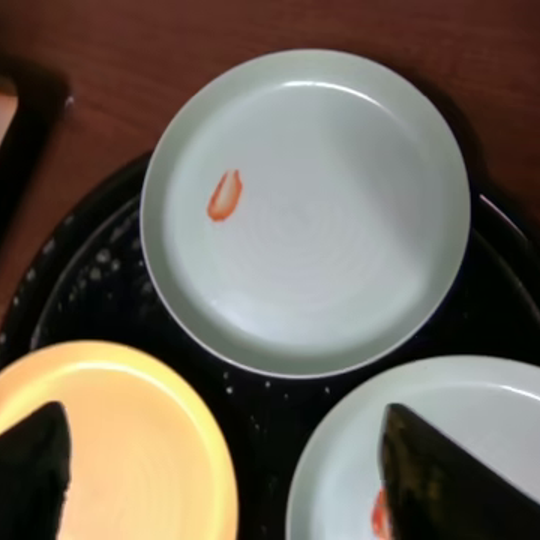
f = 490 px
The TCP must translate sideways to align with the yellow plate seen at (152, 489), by 4.1 cm to the left.
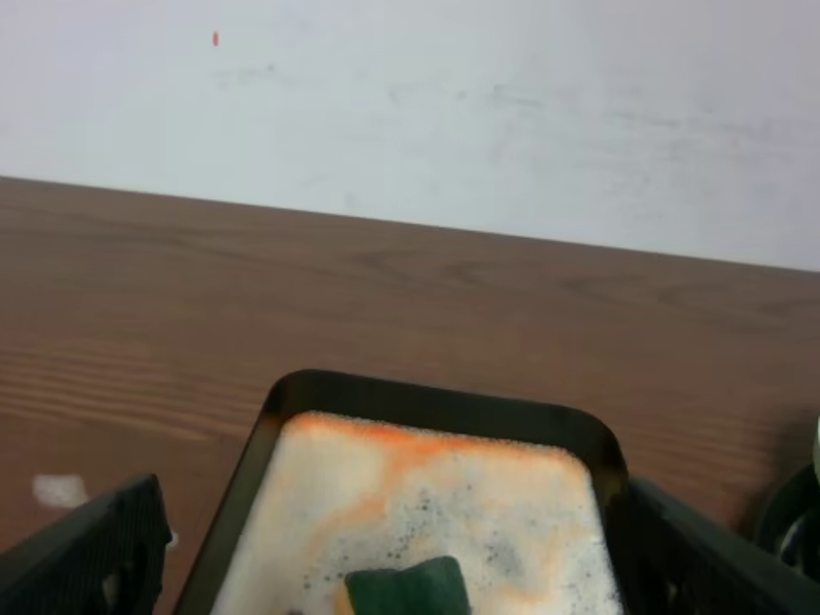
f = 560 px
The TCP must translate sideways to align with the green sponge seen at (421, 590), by 1.3 cm to the right.
